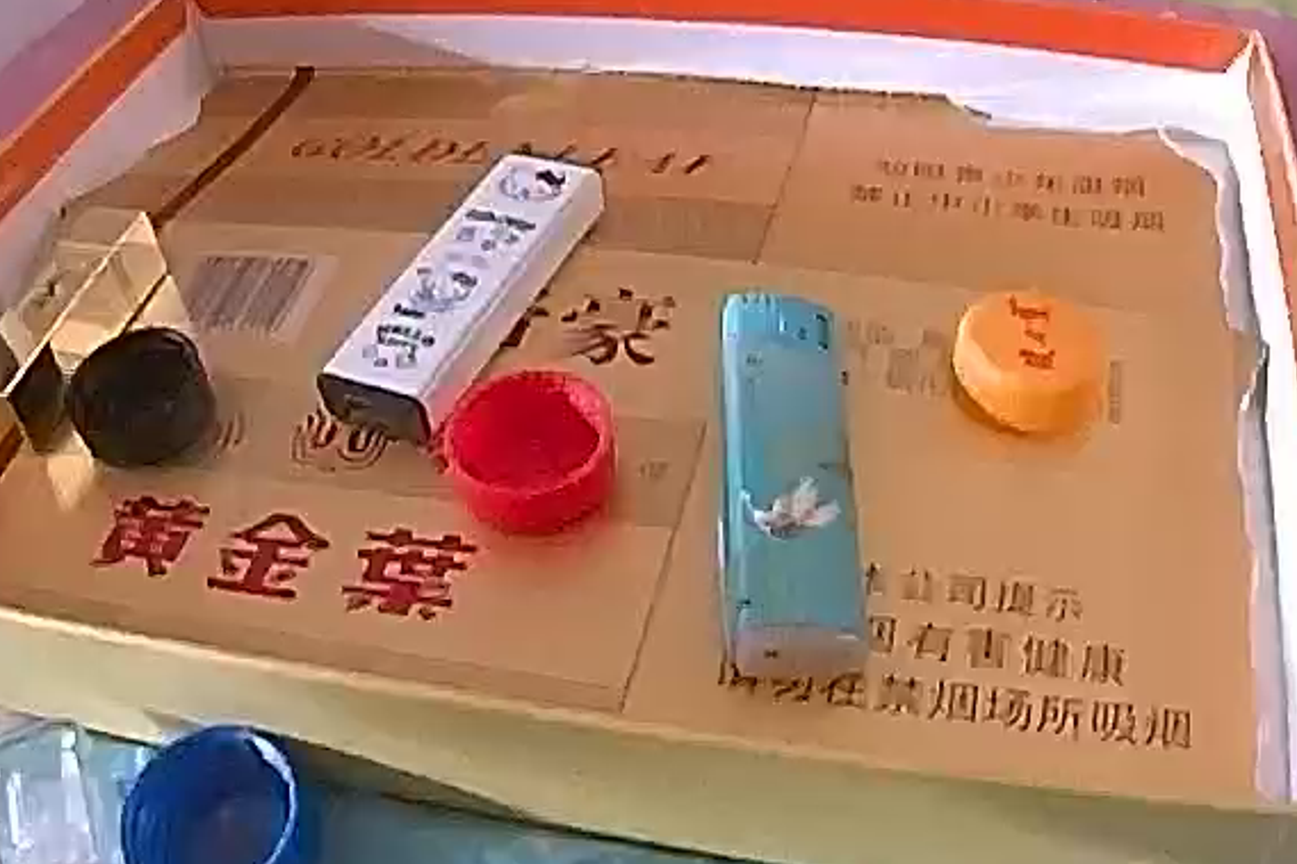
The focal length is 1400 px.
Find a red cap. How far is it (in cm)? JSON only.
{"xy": [536, 438], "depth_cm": 26.1}
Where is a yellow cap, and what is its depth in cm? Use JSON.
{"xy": [1031, 356], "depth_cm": 25.8}
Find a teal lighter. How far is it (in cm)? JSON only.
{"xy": [789, 511], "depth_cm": 23.5}
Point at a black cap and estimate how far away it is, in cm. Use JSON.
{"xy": [144, 397], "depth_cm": 26.5}
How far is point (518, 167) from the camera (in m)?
0.30
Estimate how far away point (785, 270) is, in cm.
29.4
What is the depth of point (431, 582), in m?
0.24
